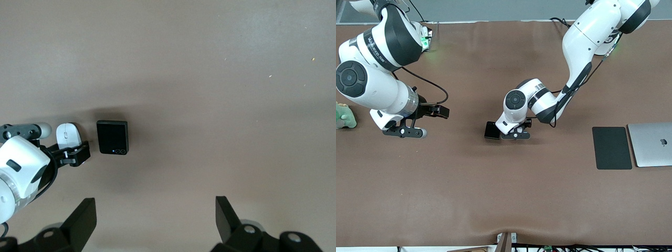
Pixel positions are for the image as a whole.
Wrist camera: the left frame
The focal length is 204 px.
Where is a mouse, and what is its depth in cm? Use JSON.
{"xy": [67, 134], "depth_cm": 49.4}
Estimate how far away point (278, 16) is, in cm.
38.2
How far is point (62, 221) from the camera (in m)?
0.623
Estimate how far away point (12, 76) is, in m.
0.487
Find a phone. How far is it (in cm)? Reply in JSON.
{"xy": [111, 136], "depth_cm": 48.8}
